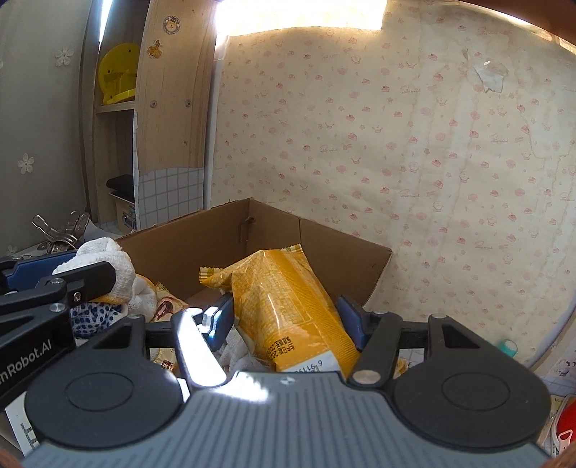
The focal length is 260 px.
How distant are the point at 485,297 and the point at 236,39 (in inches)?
19.58

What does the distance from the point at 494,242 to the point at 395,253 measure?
127 mm

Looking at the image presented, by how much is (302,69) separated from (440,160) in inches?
7.94

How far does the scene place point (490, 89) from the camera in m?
0.189

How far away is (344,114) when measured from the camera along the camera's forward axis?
29.0 centimetres

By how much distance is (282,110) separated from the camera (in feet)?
1.088

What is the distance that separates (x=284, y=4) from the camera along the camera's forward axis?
271 millimetres

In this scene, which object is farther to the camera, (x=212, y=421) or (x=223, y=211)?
(x=223, y=211)

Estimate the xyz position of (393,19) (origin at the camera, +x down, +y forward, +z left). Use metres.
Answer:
(-0.241, 0.213, -0.117)

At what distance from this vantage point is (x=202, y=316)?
9.9cm

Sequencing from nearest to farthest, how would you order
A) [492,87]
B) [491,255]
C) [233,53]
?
1. [492,87]
2. [491,255]
3. [233,53]

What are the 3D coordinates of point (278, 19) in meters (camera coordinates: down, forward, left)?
(-0.298, 0.286, 0.015)

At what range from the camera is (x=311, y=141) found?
0.323 meters

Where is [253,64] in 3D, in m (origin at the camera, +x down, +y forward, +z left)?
(-0.243, 0.327, 0.050)

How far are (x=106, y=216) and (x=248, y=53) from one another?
0.425 m

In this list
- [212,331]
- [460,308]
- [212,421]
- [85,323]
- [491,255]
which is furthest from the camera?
[460,308]

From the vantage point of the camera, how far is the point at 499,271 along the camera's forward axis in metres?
0.243

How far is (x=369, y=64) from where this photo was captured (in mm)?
254

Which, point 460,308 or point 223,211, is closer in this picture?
point 460,308

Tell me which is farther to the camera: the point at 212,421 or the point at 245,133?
the point at 245,133

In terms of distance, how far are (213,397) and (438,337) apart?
67 mm

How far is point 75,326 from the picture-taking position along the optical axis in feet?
0.352

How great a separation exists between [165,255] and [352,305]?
9.86 inches
